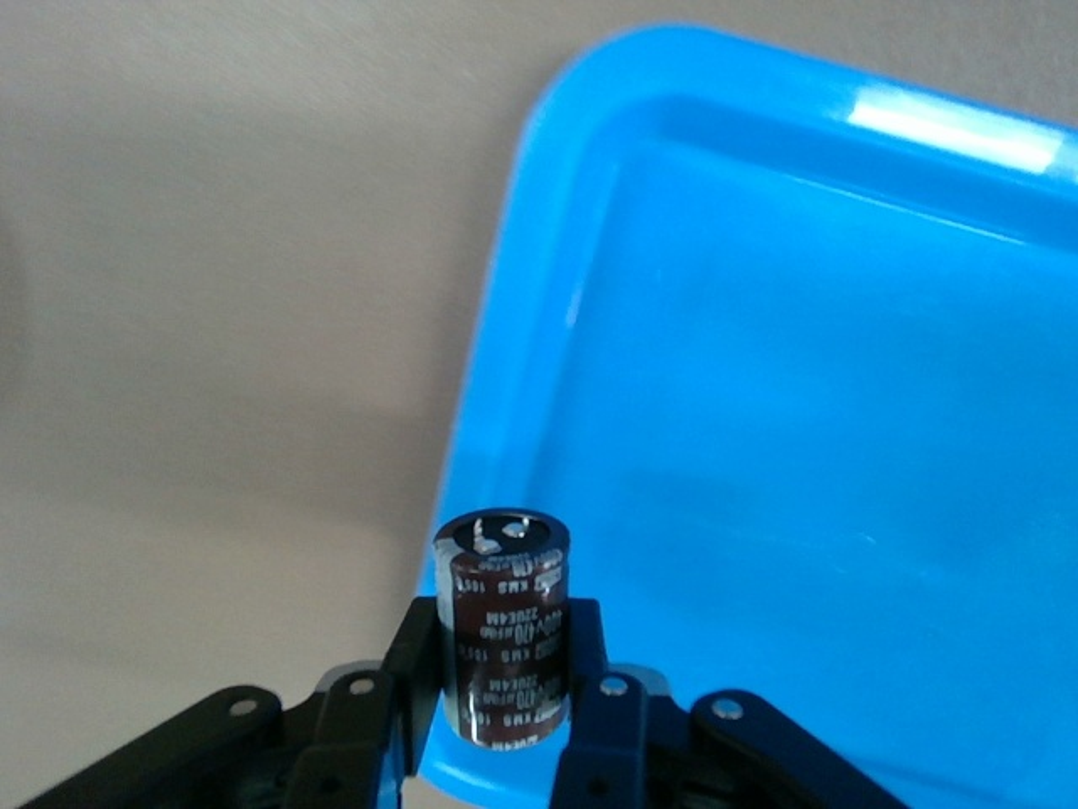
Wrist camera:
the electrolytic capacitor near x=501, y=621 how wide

2.7 cm

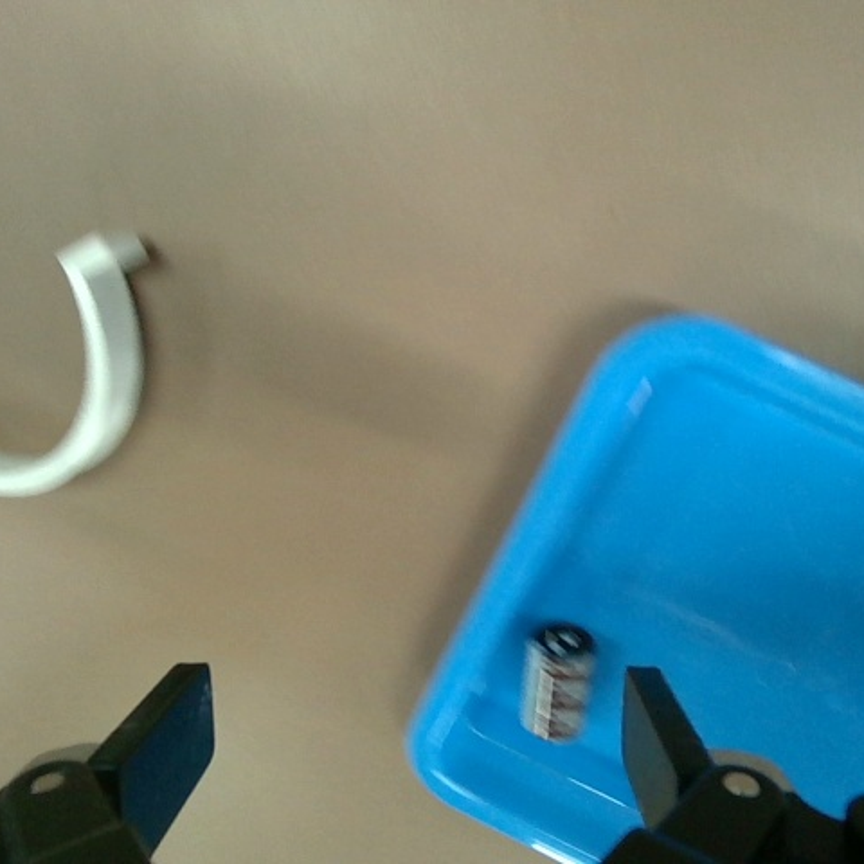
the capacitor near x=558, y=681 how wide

2.9 cm

